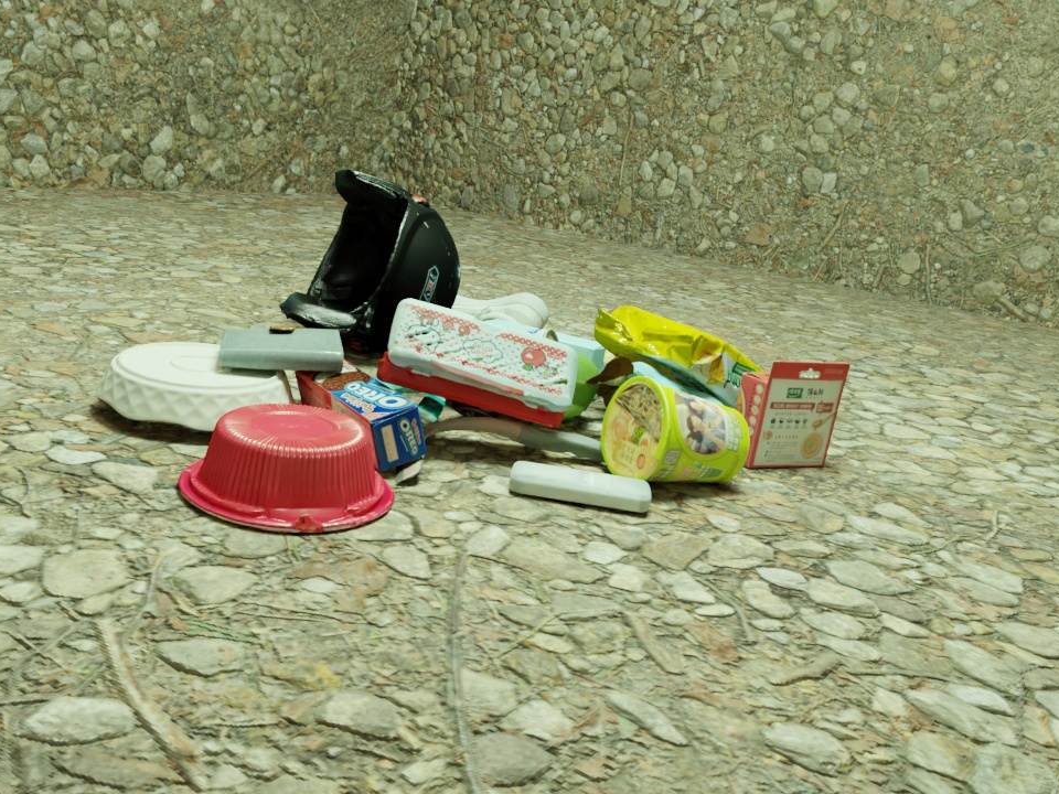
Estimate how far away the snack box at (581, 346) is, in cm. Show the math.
Edges: (494, 318), (579, 414)
Actual span ≈ 17.2 cm
Span in the image = √((579 − 494)² + (414 − 318)²) = 128 px
Focal length ≈ 1010 px
Distance = focal length × actual span / span in the image = 1010 × 17.2 / 128 = 135.7 cm
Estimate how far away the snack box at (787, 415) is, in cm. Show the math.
Edges: (739, 398), (840, 398)
Actual span ≈ 11.6 cm
Span in the image = 840 − 739 = 101 px
Distance = focal length × actual span / span in the image = 1010 × 11.6 / 101 = 116.0 cm
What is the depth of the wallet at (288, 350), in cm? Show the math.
Edges: (219, 347), (343, 351)
Actual span ≈ 13.5 cm
Span in the image = √((343 − 219)² + (351 − 347)²) = 124 px
Distance = focal length × actual span / span in the image = 1010 × 13.5 / 124 = 110.0 cm
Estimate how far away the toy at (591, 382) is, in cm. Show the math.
Edges: (456, 411), (634, 366)
Actual span ≈ 22.2 cm
Span in the image = √((634 − 456)² + (411 − 366)²) = 184 px
Distance = focal length × actual span / span in the image = 1010 × 22.2 / 184 = 121.9 cm
